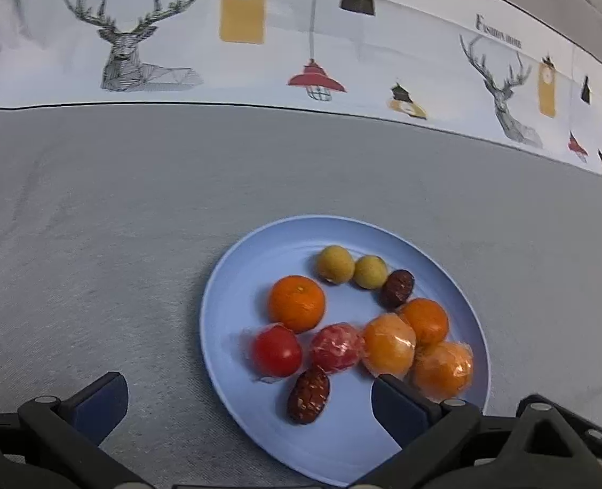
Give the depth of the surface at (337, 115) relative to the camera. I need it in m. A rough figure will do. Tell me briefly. Looks like 0.48 m.
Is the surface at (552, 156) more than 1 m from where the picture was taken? No
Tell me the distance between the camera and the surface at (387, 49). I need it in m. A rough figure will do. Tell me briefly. Around 0.55 m.
